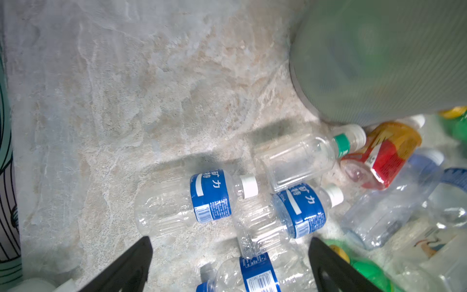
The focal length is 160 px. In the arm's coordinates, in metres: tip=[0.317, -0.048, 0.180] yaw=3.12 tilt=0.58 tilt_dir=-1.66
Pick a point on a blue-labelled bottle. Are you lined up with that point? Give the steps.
Blue-labelled bottle: at (281, 217)
Spot straight below the gripper: (226, 201)
Gap right in the picture ≈ 0.082 m
Gap up in the picture ≈ -0.028 m
Picture right, in the arm's axes = (cos(yaw), sin(yaw)) = (cos(3.12), sin(3.12)) = (-1.000, 0.022)
Picture up, in the arm's axes = (-sin(yaw), cos(yaw)) = (-0.022, -1.000)
Move = gap right × picture right + gap up × picture up = 0.082 × (-1.000, 0.022) + (-0.028) × (-0.022, -1.000) = (-0.081, 0.030) m
Goal = tip + move = (0.317, -0.048) + (-0.081, 0.030) = (0.236, -0.018) m
Distance to move = √((-0.081)² + 0.030²) = 0.086 m
Lined up (within 0.02 m)? 0.086 ≥ 0.02, so no
